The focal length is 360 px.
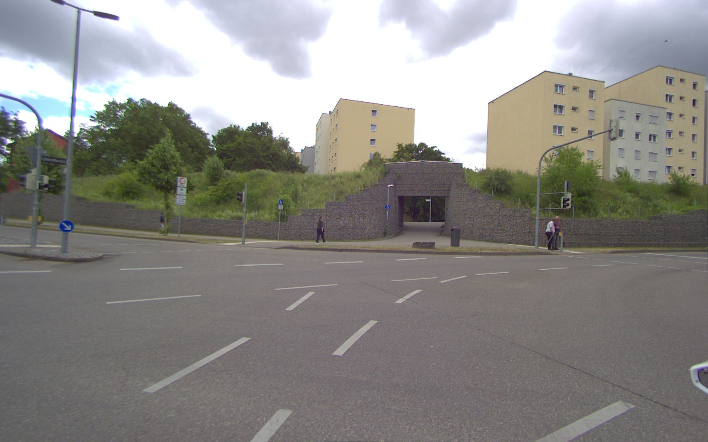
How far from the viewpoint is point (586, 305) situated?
21.7ft

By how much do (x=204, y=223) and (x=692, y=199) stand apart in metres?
40.2

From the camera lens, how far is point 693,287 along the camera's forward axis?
860 centimetres

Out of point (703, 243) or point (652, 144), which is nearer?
point (703, 243)

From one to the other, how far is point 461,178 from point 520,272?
21.0m

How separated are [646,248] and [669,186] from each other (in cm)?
1649

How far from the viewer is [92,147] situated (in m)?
58.7

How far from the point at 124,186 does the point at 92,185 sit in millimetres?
7726

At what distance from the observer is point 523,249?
17572 mm

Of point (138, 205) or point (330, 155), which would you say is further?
point (330, 155)

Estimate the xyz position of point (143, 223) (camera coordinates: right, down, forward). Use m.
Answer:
(-19.37, -0.03, 33.07)

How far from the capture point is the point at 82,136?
61836 millimetres

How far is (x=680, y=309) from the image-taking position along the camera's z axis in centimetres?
641

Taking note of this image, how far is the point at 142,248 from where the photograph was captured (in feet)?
50.4

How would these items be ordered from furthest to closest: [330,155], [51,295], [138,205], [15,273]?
[330,155]
[138,205]
[15,273]
[51,295]

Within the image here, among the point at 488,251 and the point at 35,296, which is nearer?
the point at 35,296

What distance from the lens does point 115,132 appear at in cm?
5609

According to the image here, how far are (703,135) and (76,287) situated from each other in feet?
272

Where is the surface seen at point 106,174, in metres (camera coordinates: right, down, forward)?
(-30.98, -5.89, 44.87)

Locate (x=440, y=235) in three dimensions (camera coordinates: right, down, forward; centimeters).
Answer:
(596, 84, 2591)

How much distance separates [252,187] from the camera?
36.3 m

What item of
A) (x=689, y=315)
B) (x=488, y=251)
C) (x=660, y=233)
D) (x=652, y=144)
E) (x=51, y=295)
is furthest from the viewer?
(x=652, y=144)

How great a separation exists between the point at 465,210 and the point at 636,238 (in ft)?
37.5
